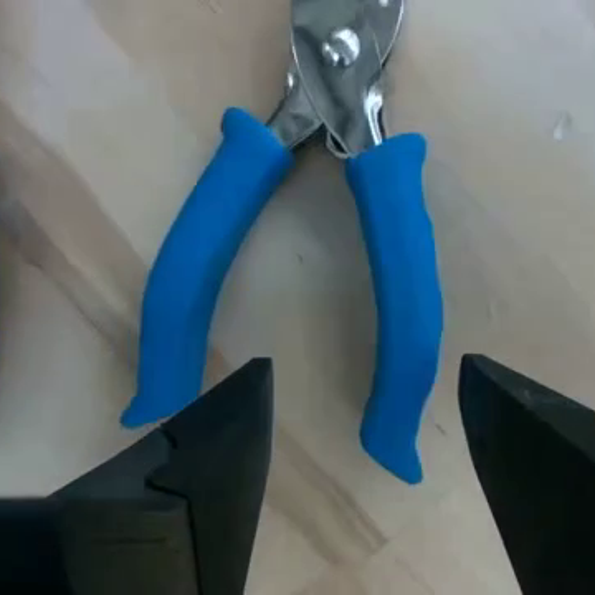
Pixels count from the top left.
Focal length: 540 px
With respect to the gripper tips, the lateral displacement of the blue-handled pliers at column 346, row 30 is 0.006 metres left.
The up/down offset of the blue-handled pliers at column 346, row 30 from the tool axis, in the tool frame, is 0.068 metres up.
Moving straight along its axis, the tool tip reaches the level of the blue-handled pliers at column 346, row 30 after 0.035 metres.
